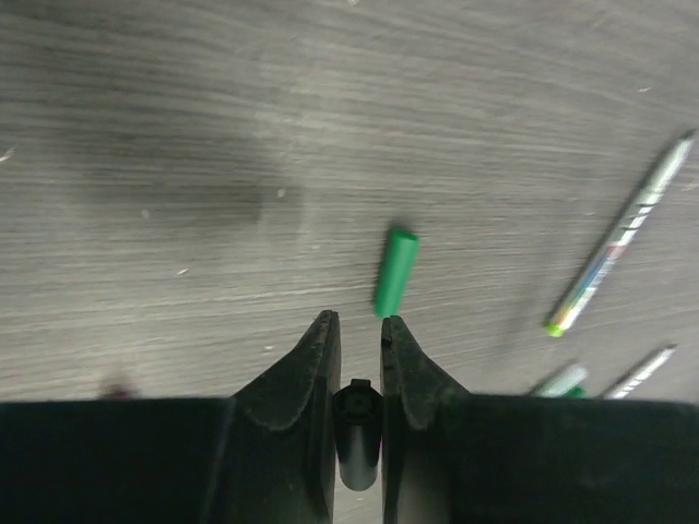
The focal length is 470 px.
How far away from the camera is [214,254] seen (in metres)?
0.16

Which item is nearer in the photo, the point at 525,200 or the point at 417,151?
the point at 417,151

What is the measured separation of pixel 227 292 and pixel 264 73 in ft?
0.26

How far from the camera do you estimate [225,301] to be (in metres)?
0.18

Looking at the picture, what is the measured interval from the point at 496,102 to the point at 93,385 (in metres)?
0.18

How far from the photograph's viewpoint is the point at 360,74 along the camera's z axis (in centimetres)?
15.0

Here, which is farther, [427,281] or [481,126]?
[427,281]

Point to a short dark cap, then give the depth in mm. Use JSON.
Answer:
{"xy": [358, 413], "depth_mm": 112}

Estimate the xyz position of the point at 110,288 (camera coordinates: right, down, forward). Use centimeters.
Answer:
(-7.7, 0.9, 15.4)

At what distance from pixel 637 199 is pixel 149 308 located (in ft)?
0.81

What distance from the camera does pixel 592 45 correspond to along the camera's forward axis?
0.603 ft

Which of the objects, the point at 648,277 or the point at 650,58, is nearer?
the point at 650,58

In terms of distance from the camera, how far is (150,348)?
0.17 m

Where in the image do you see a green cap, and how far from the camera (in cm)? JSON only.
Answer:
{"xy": [395, 272], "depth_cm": 19.2}

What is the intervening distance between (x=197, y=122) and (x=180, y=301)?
0.210 feet

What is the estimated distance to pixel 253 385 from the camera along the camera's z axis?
0.09 metres

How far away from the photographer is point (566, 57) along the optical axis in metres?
0.18

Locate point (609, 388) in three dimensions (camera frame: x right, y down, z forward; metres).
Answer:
(0.227, 0.110, 0.401)

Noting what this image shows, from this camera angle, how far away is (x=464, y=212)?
204mm
